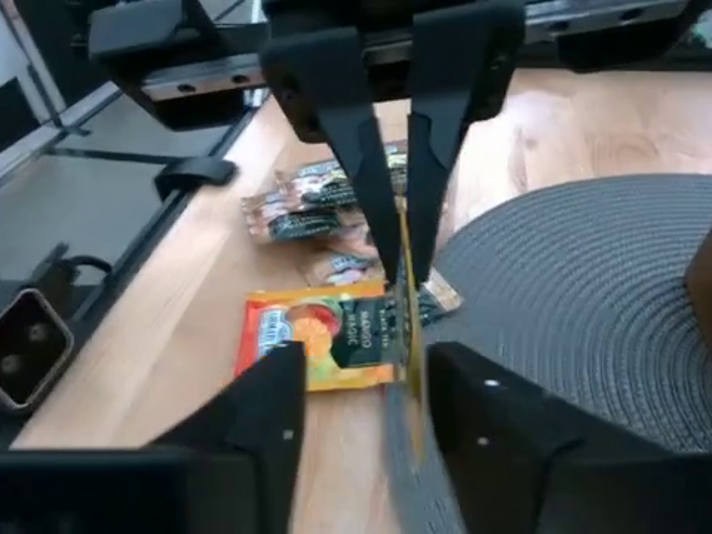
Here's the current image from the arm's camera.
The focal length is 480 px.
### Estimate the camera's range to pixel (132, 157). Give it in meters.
2.044 meters

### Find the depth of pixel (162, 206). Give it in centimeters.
34.2 centimeters

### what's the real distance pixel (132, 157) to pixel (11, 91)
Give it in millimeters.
626 millimeters

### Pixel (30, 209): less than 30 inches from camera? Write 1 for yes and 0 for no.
0

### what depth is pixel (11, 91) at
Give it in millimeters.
2025 millimeters

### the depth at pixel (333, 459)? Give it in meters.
0.202 meters

